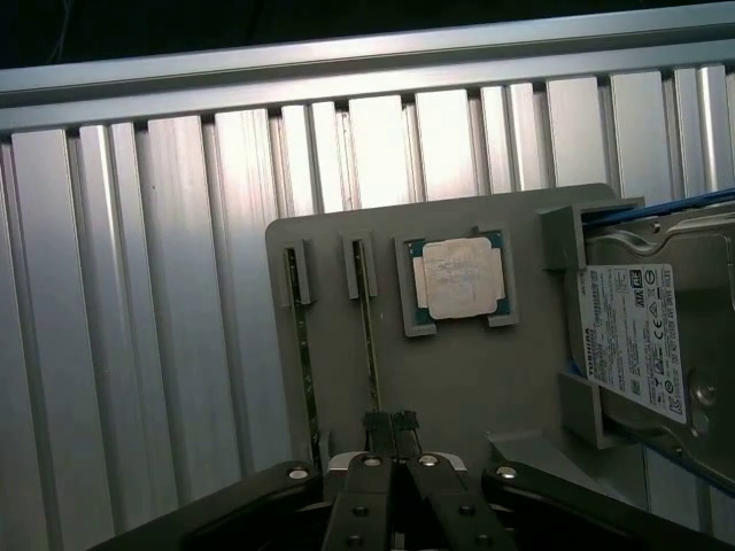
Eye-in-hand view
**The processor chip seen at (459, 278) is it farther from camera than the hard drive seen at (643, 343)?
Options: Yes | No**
Yes

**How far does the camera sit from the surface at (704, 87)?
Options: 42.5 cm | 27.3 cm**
27.3 cm

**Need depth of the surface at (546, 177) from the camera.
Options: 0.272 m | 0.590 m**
0.272 m

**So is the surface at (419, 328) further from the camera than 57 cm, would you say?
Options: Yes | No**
No

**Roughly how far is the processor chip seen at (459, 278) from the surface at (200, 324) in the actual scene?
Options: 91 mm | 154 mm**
154 mm

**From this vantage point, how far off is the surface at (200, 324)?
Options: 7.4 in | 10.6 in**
10.6 in

